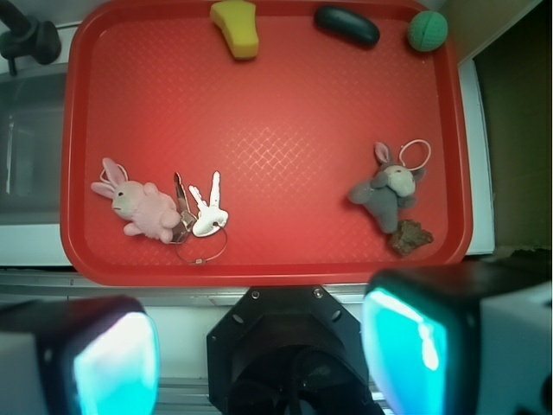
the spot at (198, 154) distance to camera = 28.9cm
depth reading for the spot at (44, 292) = 28.0cm
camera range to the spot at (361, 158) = 29.3cm
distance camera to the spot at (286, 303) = 26.2cm
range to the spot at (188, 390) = 27.4cm
